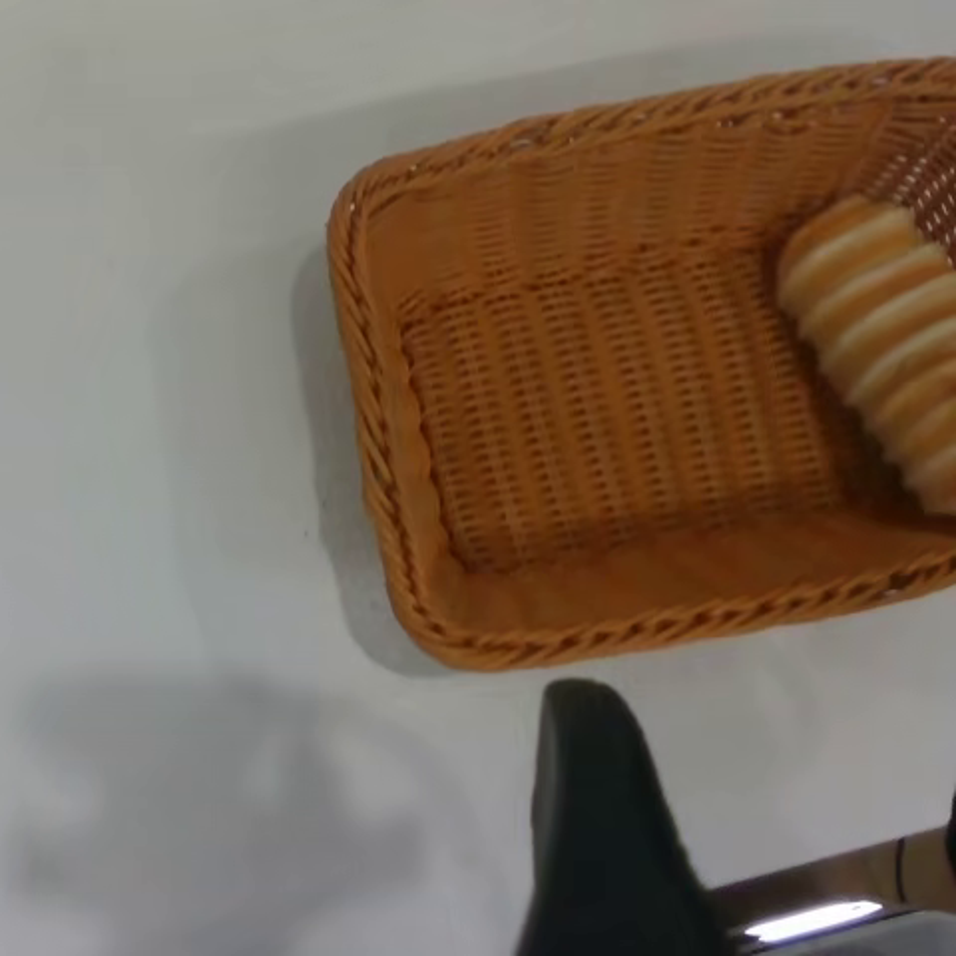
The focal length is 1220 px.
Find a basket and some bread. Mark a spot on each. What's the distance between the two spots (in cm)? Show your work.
Basket: pixel (618, 421), depth ≈ 53.6 cm
Bread: pixel (883, 337), depth ≈ 49.5 cm
Gap across the image ≈ 10.1 cm
Depth gap = 53.6 - 49.5 = 4.1 cm
Total distance = √(gap across the image² + depth gap²) = √(10.1² + 4.1²) = 10.9 cm
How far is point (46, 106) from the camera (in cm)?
55.3
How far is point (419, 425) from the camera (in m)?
0.530
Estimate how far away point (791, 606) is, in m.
0.459
